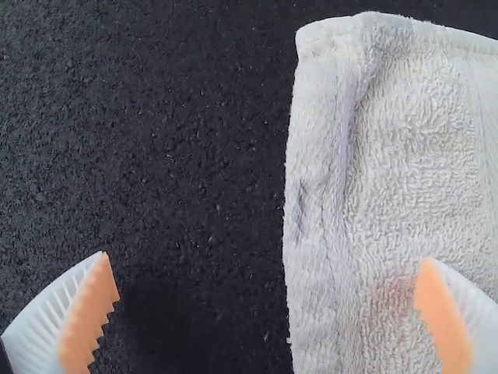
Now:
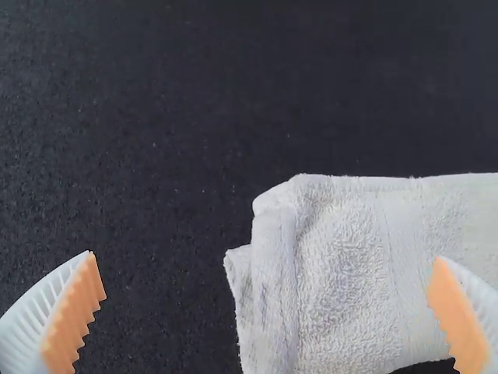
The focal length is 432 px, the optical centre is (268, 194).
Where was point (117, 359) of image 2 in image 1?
out of view
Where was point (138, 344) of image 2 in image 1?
out of view
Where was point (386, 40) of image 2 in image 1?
out of view
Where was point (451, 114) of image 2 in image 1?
out of view
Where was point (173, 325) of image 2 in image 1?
out of view
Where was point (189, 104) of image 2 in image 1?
out of view
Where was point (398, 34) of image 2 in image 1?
out of view
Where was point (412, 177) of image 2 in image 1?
out of view
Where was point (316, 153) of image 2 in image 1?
out of view
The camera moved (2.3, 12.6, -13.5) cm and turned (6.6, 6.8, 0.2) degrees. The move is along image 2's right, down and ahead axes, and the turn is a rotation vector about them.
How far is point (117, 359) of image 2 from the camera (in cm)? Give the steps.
Same point in image 1: out of view, so can't triangulate
Depth by eye ≈ 18.1 cm
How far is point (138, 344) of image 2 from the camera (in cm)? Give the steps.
Same point in image 1: out of view, so can't triangulate
Depth by eye ≈ 18.5 cm
